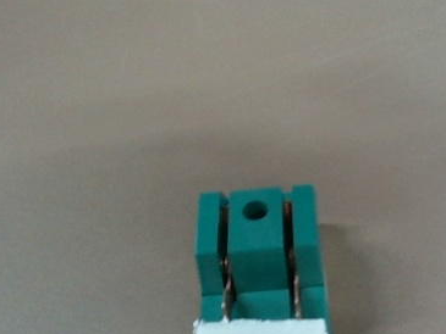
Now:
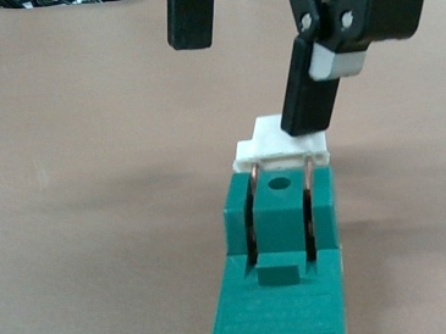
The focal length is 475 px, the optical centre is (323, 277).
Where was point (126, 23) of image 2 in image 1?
out of view
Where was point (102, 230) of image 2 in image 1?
[56, 231]
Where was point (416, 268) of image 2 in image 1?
[403, 273]
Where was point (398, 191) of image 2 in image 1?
[382, 168]
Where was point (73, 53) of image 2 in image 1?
out of view
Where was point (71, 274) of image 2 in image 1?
[30, 293]
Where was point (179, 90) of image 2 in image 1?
[120, 20]
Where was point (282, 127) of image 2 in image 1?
moved
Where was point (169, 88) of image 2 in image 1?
[108, 16]
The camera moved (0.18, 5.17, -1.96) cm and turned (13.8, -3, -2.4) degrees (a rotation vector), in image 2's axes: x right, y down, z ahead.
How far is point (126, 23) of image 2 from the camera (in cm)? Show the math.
Match in image 1: out of view, so can't triangulate
Depth by eye ≈ 53.2 cm
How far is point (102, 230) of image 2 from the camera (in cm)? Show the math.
Match in image 1: (56, 231)
Lens distortion: small
Corrected for the turn = (56, 231) rotated by (-13.8, 3, 2.4) degrees = (87, 335)
Parallax in y = 335 − 230 = 105 px
Pixels from centre = 335 − 277 = 58 px
Depth = (focal length × move down − pixels from centre × move ahead) ÷ parallax = (475 × 5.17 − 58 × (-1.96)) ÷ 105 = (2455.75 − (-113.68)) ÷ 105 = 2569.43 ÷ 105 = 24.5 cm
